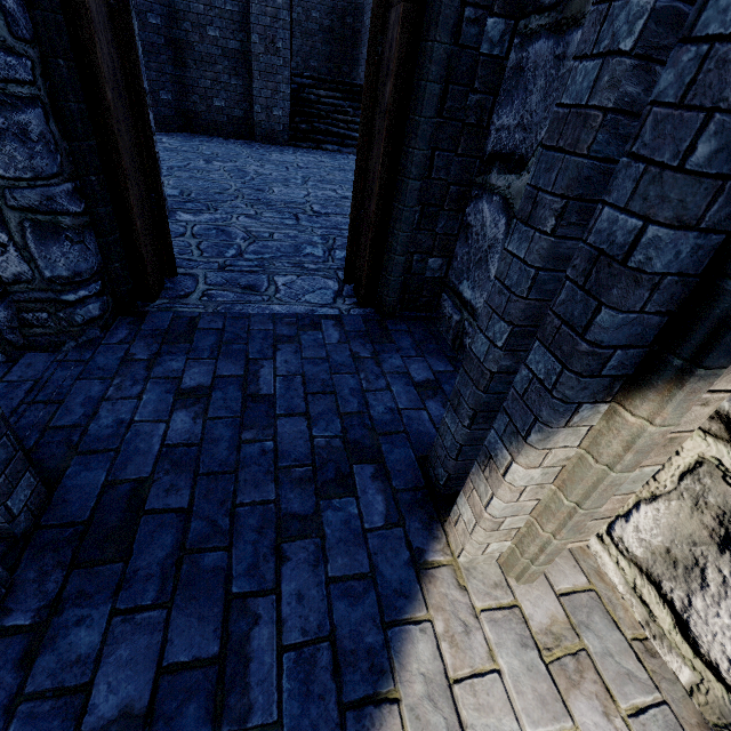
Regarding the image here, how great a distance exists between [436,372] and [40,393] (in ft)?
7.91

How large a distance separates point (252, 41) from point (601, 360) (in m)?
12.5

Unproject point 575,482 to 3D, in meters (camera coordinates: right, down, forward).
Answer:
(0.68, 0.38, 1.19)

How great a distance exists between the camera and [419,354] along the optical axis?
2846 millimetres

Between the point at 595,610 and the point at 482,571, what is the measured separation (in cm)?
46

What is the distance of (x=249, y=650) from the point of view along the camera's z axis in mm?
1238

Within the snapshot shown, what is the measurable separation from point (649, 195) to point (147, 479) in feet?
6.72

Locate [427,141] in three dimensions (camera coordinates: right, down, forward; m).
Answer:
(0.42, -1.50, 2.44)

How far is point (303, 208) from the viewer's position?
5754 mm

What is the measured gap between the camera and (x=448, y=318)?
3045mm

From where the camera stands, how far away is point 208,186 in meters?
6.04

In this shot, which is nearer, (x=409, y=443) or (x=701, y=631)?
(x=701, y=631)

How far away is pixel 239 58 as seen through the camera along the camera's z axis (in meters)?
9.88

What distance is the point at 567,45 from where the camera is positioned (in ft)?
5.86

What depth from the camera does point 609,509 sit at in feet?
5.02

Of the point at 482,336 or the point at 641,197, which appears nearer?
the point at 641,197

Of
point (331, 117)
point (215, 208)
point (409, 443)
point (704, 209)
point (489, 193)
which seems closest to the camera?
point (704, 209)

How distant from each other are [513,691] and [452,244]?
280 cm

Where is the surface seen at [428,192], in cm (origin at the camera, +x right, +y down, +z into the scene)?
(48, -131, 277)

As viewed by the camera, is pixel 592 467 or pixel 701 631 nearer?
pixel 592 467

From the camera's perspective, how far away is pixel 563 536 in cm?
130

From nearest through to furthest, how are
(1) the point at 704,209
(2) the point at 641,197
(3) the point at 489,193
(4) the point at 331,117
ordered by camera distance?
(1) the point at 704,209 → (2) the point at 641,197 → (3) the point at 489,193 → (4) the point at 331,117

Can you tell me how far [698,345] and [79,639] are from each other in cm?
199
